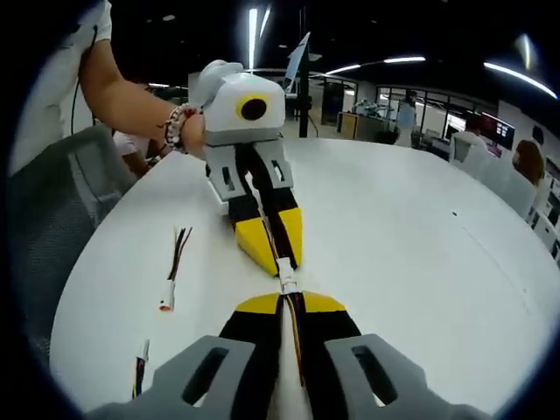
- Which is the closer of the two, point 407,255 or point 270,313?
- Pretty sure it's point 270,313.
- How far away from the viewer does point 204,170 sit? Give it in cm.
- Looks like 33.6 centimetres.
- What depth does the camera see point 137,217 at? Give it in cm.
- Roughly 20.0 centimetres from the viewpoint.
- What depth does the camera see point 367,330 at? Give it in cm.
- I'd say 10.1 centimetres.
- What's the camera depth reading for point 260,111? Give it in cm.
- I'd say 14.4 centimetres.
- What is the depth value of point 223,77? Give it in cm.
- Estimated at 12.8 centimetres.
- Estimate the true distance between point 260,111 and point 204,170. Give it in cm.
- 23.7 centimetres or so.
